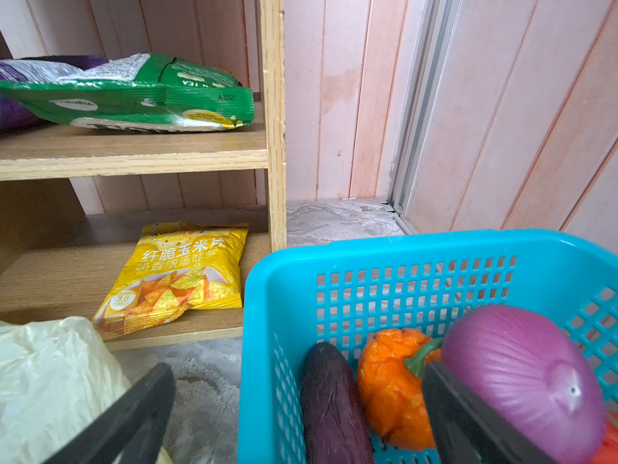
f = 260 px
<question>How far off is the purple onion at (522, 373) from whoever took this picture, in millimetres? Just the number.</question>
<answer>131</answer>
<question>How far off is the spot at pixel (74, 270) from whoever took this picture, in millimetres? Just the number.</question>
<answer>283</answer>
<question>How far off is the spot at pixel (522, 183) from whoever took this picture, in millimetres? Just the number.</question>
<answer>308</answer>
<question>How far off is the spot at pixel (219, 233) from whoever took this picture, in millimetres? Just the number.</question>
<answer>293</answer>
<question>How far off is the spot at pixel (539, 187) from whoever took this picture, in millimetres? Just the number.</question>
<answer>290</answer>
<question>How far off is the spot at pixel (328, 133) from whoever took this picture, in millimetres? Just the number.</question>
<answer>470</answer>
